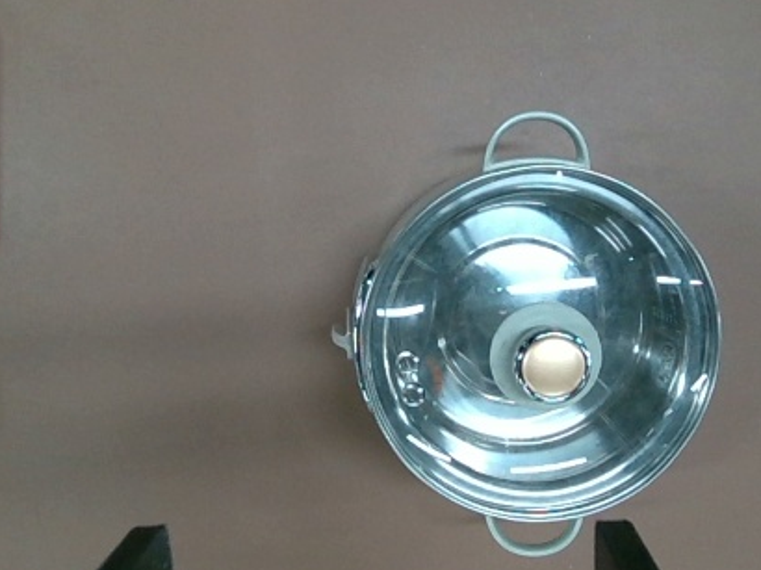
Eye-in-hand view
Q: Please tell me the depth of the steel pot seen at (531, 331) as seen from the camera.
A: 43.7 cm.
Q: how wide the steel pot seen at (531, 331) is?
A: 24.1 cm.
